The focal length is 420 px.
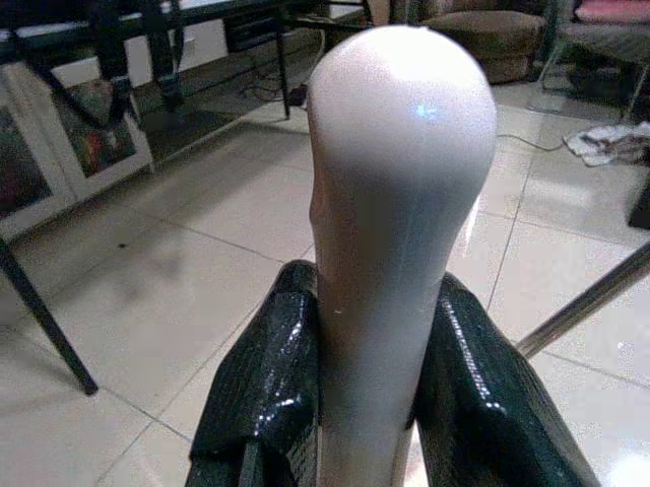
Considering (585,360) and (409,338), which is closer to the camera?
(409,338)

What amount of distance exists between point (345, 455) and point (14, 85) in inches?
53.43

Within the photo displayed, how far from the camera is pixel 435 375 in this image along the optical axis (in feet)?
0.22

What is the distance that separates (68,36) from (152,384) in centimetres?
64.5

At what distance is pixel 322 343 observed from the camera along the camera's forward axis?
70 millimetres

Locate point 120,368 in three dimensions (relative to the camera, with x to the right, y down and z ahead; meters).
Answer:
(-0.443, 0.269, 0.876)

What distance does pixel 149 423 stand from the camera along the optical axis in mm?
795

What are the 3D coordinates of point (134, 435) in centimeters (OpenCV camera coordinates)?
(-36.7, 36.5, 77.7)

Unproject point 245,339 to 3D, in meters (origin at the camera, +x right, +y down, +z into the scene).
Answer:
(-0.013, 0.015, 0.065)

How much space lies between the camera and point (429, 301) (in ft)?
0.20

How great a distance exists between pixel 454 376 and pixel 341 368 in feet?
0.06

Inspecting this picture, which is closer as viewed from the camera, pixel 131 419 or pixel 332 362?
pixel 332 362

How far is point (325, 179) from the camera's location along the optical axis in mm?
59

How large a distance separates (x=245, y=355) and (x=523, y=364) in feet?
0.14

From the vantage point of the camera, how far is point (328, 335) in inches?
2.67

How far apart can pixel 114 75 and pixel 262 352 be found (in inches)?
26.25

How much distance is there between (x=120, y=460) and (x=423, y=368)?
0.87 metres

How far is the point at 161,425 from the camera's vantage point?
2.599 feet

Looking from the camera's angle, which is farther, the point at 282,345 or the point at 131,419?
the point at 131,419

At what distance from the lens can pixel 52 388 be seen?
2.779ft

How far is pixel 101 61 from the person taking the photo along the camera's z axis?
1.913 feet
